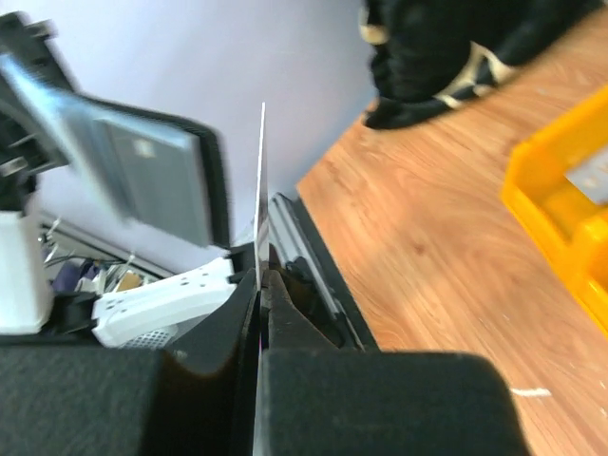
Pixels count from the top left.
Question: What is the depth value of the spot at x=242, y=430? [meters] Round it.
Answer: 0.06

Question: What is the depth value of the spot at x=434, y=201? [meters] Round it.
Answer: 0.56

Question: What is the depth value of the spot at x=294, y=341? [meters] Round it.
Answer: 0.08

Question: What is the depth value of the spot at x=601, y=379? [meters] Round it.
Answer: 0.35

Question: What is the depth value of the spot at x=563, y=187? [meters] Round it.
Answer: 0.44

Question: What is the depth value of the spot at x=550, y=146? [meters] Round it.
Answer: 0.41

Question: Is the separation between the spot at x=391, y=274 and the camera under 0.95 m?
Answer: yes

